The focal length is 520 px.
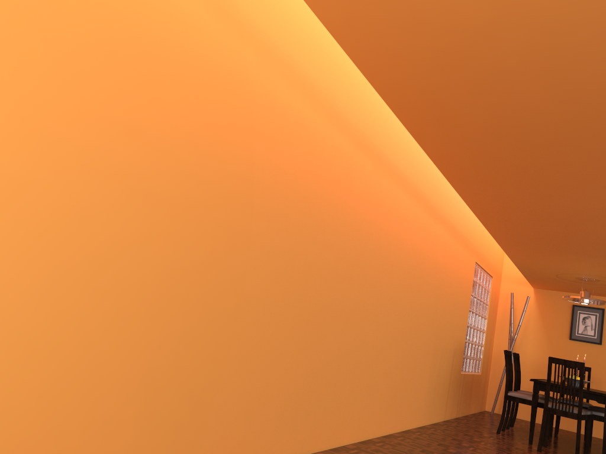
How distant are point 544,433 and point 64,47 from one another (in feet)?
16.7

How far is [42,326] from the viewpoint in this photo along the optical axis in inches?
57.7

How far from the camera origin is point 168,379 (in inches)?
75.0

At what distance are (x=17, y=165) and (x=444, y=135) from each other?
192cm

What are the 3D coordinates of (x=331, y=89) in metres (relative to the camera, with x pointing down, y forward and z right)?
(-0.73, 2.79, 0.15)

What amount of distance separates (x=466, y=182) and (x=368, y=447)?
1.77m

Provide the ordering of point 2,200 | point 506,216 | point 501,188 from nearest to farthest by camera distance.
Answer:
point 2,200 < point 501,188 < point 506,216

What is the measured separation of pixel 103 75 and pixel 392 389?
3.13 m

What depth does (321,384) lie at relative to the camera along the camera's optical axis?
292 centimetres

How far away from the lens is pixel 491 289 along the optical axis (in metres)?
6.80

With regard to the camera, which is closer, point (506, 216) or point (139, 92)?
point (139, 92)

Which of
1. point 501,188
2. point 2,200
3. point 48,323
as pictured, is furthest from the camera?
point 501,188

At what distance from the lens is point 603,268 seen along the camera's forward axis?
496 cm

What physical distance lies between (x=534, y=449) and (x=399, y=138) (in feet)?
9.81

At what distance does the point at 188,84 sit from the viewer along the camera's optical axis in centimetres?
189

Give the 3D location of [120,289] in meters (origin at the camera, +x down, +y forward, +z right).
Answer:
(0.20, 1.69, -0.59)

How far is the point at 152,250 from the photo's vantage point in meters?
1.79

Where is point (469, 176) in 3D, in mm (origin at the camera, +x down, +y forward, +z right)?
(-301, 3122, 991)

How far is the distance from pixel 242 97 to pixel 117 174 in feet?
2.33

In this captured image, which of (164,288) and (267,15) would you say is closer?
(164,288)

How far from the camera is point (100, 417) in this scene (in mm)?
1660

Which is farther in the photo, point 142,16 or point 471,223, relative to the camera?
point 471,223

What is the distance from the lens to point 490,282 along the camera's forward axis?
22.3 ft
